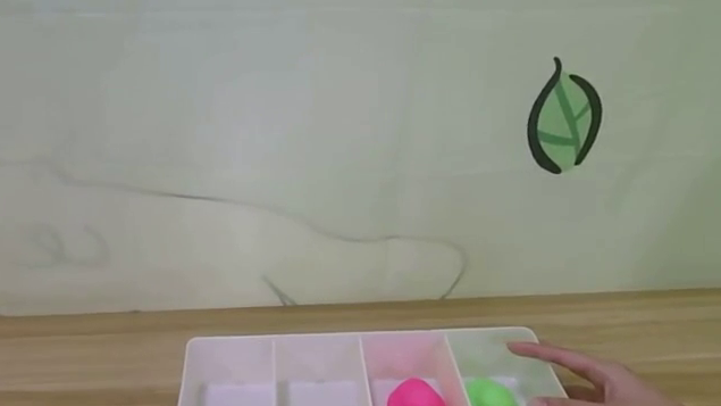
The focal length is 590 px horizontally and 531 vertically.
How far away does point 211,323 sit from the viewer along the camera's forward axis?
61.0 cm

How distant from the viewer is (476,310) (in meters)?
0.635

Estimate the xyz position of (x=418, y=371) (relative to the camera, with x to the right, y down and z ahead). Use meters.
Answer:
(0.048, 0.161, 0.522)

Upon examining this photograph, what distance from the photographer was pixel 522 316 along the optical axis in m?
0.626

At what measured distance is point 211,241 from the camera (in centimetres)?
55.7

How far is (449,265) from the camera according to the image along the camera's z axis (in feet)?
2.020

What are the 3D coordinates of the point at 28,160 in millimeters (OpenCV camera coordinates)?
(-284, -41, 470)

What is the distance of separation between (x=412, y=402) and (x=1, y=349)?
15.87 inches

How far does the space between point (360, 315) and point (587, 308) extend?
0.230 metres

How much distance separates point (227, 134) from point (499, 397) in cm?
32.2

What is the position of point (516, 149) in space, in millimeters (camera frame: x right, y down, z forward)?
(132, -51, 528)

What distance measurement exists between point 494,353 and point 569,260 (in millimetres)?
157

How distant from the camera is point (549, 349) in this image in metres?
0.485

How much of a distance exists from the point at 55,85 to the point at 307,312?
0.353 meters

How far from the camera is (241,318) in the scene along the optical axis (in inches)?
24.36

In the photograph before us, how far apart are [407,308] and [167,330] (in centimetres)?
25.5

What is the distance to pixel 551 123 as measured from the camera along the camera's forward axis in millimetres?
520

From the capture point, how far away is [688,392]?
55.5 cm
